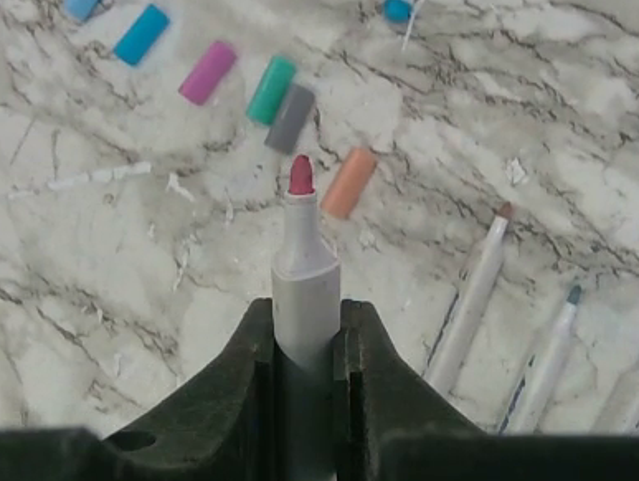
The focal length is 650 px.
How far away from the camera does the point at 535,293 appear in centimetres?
25.7

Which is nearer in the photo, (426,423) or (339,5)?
(426,423)

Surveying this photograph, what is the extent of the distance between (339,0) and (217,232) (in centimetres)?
12.0

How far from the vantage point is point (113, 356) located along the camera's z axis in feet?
1.068

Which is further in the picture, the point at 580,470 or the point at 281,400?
the point at 281,400

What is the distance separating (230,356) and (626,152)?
0.201 metres

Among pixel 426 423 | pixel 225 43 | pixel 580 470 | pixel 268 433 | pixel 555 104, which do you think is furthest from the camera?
pixel 225 43

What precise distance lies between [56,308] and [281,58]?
0.171 m

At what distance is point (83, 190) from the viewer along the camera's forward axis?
33.6 cm

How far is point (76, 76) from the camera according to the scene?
0.340m

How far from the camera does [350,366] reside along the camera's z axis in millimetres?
102

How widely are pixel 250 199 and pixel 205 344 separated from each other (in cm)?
7.1

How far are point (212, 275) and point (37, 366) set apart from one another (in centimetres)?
11.3

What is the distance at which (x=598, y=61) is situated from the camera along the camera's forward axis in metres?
0.252

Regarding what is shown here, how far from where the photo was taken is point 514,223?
0.856 ft

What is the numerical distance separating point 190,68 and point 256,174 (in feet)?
0.211

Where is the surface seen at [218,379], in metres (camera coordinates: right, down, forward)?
(-0.015, 0.020, 0.096)

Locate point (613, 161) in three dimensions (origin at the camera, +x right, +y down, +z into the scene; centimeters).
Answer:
(11.5, -3.1, 24.9)

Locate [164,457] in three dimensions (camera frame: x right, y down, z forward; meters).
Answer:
(-0.016, 0.022, 0.068)

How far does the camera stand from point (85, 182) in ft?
1.100

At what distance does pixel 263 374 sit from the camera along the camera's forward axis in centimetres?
10.1

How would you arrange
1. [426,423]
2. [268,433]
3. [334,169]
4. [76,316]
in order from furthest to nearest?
[76,316], [334,169], [268,433], [426,423]

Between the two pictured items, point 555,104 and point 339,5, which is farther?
point 339,5
